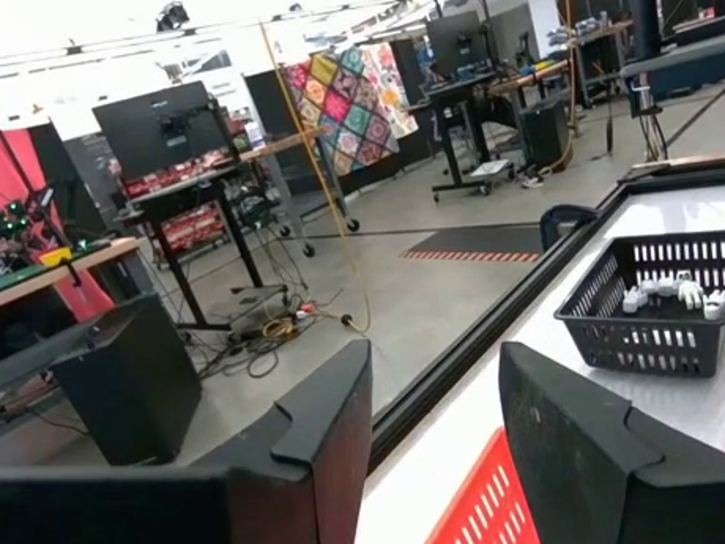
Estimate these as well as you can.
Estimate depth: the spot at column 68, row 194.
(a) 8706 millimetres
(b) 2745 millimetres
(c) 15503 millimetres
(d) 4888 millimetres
(b) 2745 millimetres
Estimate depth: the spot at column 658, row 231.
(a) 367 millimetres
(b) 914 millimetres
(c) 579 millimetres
(c) 579 millimetres
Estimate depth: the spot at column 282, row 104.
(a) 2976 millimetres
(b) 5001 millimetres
(b) 5001 millimetres
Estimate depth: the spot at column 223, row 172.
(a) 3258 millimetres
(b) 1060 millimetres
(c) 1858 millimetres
(a) 3258 millimetres
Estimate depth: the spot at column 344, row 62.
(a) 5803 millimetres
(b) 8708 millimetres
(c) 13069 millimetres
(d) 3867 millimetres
(a) 5803 millimetres
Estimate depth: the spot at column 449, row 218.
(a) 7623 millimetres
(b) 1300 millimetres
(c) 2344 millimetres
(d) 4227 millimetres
(d) 4227 millimetres
